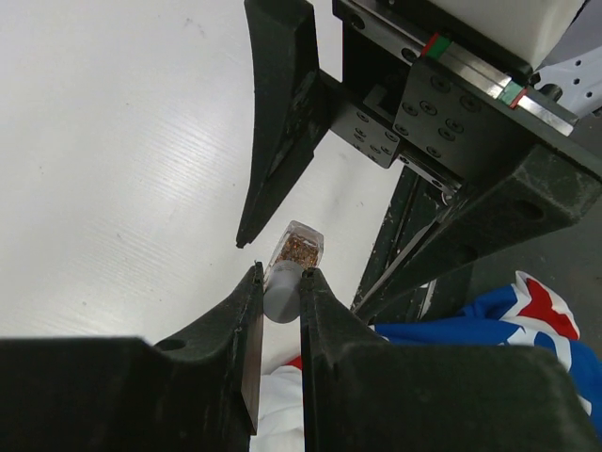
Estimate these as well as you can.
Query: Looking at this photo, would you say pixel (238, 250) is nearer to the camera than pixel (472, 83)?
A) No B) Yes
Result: A
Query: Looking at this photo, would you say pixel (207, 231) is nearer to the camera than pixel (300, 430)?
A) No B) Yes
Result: A
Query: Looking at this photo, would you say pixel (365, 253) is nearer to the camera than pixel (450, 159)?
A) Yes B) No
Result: B
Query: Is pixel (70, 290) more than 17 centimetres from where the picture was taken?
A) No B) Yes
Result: B
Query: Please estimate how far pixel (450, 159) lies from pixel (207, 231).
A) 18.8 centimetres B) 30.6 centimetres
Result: B
